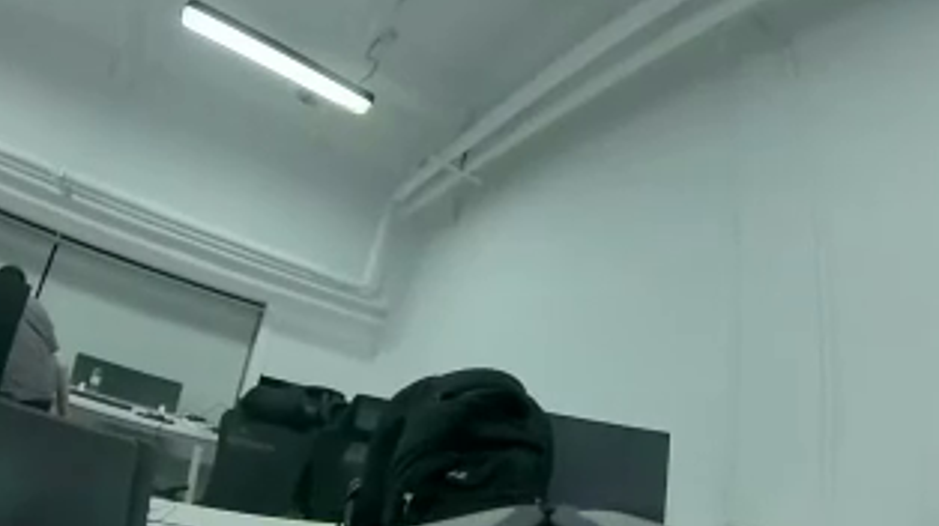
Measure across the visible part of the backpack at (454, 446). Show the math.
Real size ≈ 30.8 cm
Edges: (362, 466), (552, 425)
Size in pixels = √((552 - 362)² + (466 - 425)²) = 194 px
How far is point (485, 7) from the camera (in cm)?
235.1
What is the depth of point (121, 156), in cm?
242.4
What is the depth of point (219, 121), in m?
2.871
